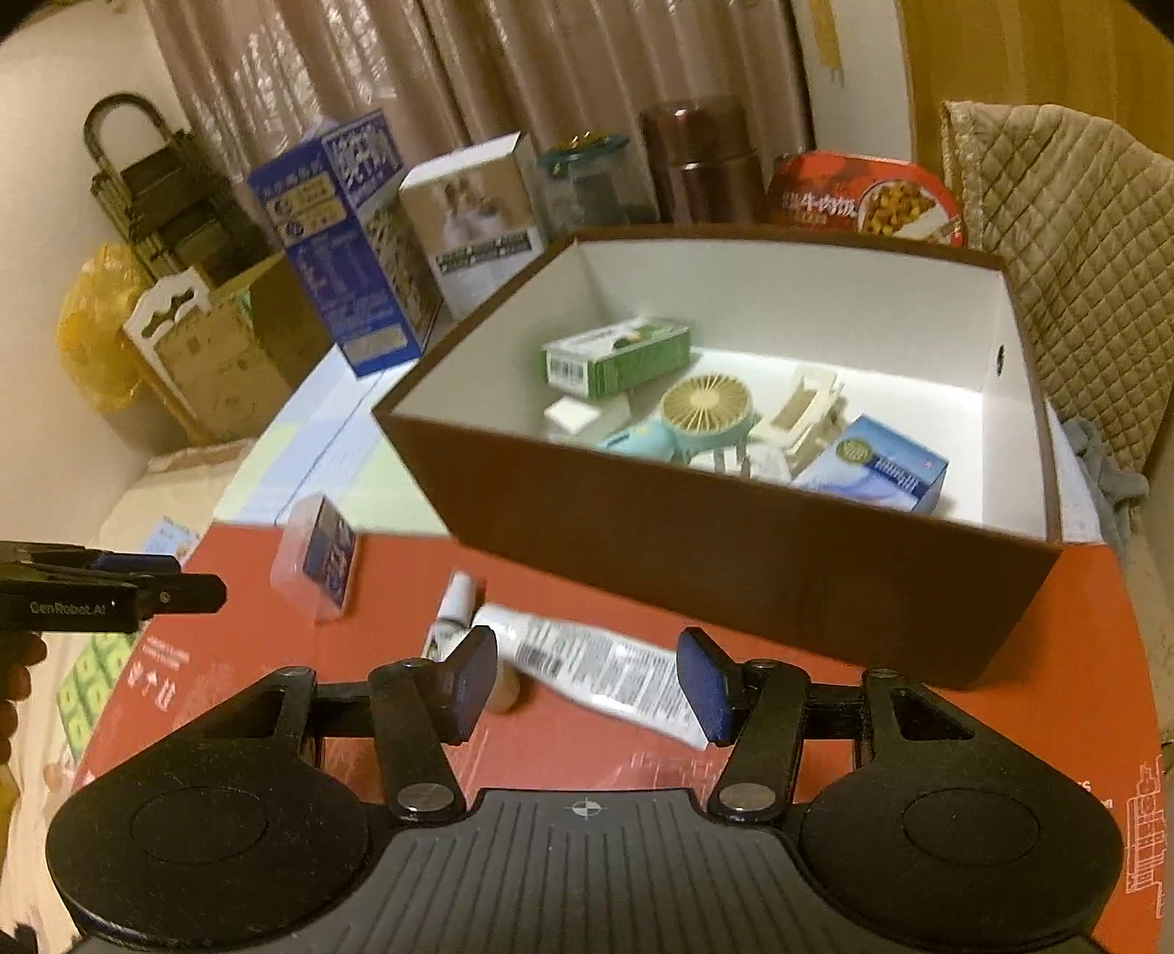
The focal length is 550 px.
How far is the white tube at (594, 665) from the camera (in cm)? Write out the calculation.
Actual size ≈ 4.2 cm
Opposite edges: (581, 703), (608, 630)
Size in pixels = √((608 − 581)² + (703 − 630)²) = 78 px
Distance = focal length × actual size ÷ size in pixels = 550 × 4.2 ÷ 78 = 29.6 cm
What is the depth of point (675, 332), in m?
0.419
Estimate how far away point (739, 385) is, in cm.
35.9
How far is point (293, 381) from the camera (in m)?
1.143
